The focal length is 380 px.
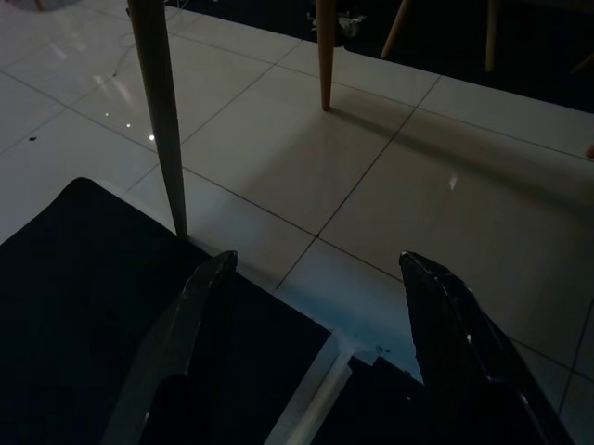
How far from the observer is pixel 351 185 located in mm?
1021

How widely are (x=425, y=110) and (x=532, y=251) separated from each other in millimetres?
532

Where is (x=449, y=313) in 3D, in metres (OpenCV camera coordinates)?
(0.032, 0.020, 0.080)

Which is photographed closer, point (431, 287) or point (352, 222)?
point (431, 287)

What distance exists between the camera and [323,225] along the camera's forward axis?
0.956 m

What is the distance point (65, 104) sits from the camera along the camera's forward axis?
1.416 meters

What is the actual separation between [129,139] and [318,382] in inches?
38.46

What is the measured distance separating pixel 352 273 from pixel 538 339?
1.327ft

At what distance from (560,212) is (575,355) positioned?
0.334m

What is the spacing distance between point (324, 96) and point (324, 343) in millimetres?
719

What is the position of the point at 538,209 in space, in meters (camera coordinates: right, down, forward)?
(0.580, -0.030, 0.916)

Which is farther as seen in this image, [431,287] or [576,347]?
[576,347]

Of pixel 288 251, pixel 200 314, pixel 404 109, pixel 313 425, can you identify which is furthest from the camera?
pixel 404 109

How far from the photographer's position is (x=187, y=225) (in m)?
0.997

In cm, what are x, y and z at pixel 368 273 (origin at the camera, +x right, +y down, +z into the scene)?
(15.6, 12.1, 87.0)

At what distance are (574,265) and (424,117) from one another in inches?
22.38

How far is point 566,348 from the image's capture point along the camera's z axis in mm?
765

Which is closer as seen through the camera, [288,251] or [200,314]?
[200,314]

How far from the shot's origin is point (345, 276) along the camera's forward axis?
869 mm

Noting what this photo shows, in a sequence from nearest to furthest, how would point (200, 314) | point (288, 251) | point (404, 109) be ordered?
point (200, 314) < point (288, 251) < point (404, 109)

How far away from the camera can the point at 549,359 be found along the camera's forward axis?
0.755 m

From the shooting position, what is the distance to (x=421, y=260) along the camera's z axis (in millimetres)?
101

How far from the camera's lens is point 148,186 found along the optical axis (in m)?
1.098
